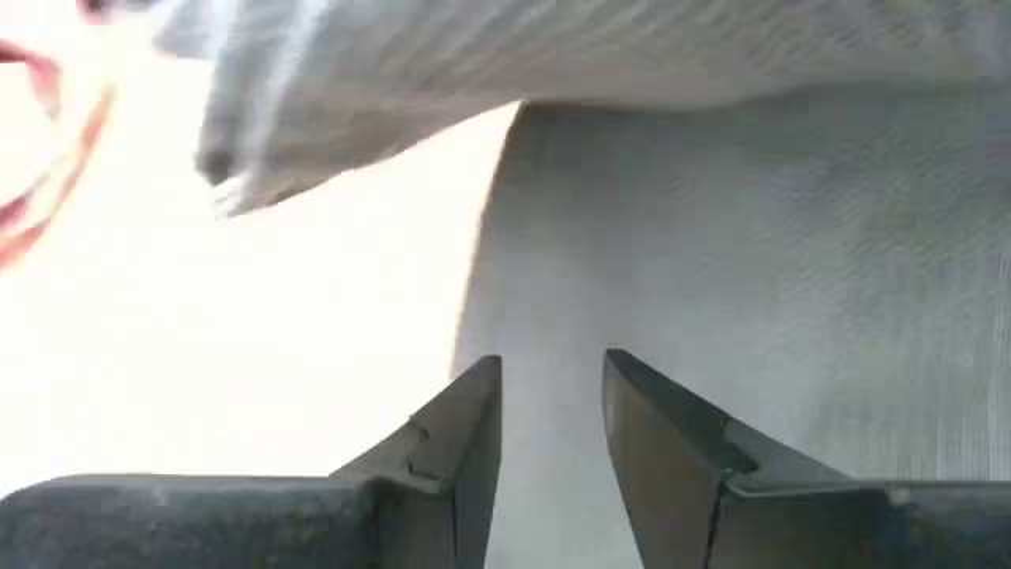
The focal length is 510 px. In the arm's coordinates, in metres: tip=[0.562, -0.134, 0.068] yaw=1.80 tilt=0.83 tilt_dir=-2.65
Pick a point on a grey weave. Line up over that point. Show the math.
Grey weave: pixel (759, 252)
Where the gripper would land: (594, 426)
Gap right in the picture ≈ 0.057 m
Gap up in the picture ≈ 0.049 m
Picture right, in the arm's axes = (cos(yaw), sin(yaw)) = (cos(1.80), sin(1.80)) = (-0.227, 0.974)
Picture up, in the arm's axes = (-sin(yaw), cos(yaw)) = (-0.974, -0.227)
Move = gap right × picture right + gap up × picture up = 0.057 × (-0.227, 0.974) + 0.049 × (-0.974, -0.227) = (-0.061, 0.044) m
Target = tip + move = (0.562, -0.134) + (-0.061, 0.044) = (0.501, -0.090) m
Length of the move = √((-0.061)² + 0.044²) = 0.075 m
Lined up before moving (within 0.02 m)? 0.075 ≥ 0.02, so no
